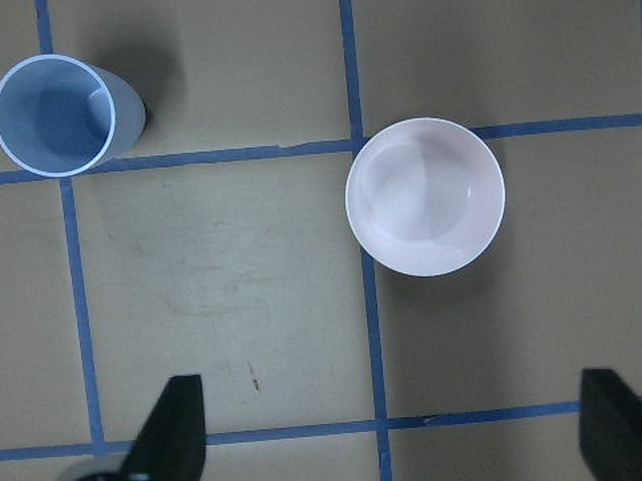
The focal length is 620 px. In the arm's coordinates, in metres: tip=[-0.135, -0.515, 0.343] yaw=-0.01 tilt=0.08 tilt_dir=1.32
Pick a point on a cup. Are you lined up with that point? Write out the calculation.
Cup: at (65, 116)
Where the gripper would land: (352, 224)
Error right in the image ≈ -0.220 m
Error up in the image ≈ 0.088 m
Image right, in the arm's axes = (cos(yaw), sin(yaw)) = (cos(-0.01), sin(-0.01)) = (1.000, -0.010)
Image up, in the arm's axes = (-sin(yaw), cos(yaw)) = (0.010, 1.000)
Move = error right × image right + error up × image up = -0.220 × (1.000, -0.010) + 0.088 × (0.010, 1.000) = (-0.219, 0.090) m
Goal = tip + move = (-0.135, -0.515) + (-0.219, 0.090) = (-0.354, -0.425) m
Distance to move = √((-0.219)² + 0.090²) = 0.237 m
Lined up (within 0.02 m)? 0.237 ≥ 0.02, so no
